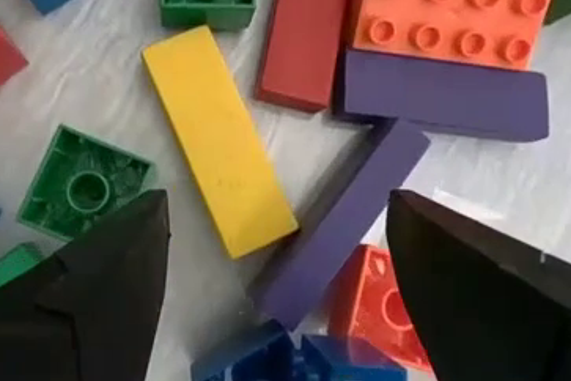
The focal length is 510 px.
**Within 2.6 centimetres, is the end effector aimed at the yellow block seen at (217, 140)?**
Yes.

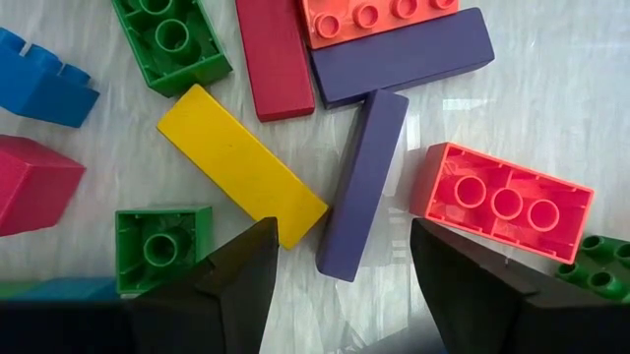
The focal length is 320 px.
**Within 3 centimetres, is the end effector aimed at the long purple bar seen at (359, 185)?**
Yes.

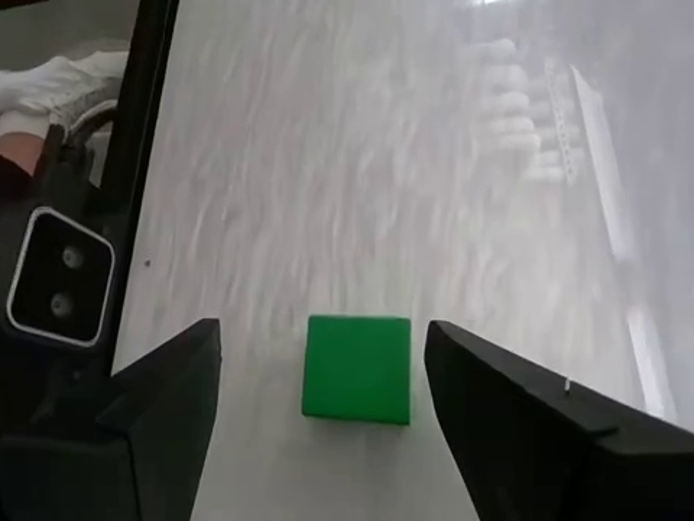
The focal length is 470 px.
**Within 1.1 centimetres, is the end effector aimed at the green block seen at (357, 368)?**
No.

